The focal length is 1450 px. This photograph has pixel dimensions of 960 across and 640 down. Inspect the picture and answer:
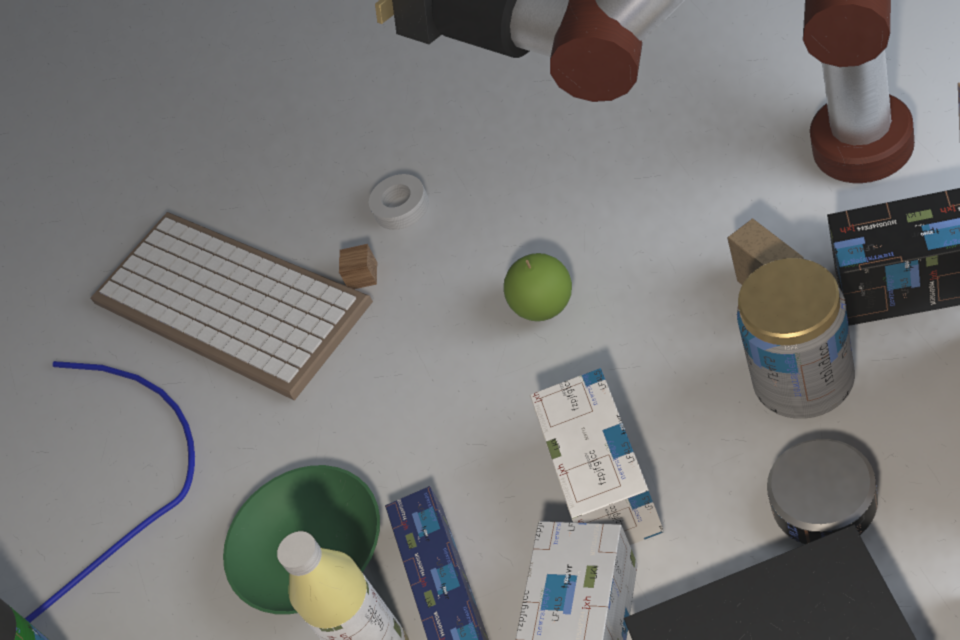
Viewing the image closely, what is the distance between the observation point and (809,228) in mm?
1356

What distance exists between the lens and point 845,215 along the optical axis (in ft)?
4.121

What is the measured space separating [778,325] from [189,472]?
579 mm

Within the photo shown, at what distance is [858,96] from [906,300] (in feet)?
0.634

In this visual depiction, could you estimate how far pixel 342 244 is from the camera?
151.6 centimetres

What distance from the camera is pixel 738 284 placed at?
134.0 cm

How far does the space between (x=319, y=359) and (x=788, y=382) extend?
0.467 meters

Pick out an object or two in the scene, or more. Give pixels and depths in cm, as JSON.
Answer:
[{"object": "keyboard", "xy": [233, 303], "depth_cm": 148.4}]

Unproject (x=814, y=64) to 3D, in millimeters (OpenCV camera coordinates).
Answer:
(341, -261, 1481)

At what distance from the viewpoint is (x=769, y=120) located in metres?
1.452

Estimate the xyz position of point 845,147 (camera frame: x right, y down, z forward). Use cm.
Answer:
(34.2, -16.1, 135.7)

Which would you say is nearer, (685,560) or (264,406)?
(685,560)

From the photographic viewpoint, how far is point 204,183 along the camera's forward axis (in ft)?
5.363

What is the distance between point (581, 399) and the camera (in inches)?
48.19

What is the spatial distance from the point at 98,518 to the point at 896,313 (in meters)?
0.763

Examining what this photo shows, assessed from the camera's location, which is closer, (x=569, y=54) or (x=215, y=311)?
(x=569, y=54)

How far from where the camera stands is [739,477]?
4.000 ft

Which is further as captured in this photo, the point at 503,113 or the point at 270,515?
the point at 503,113
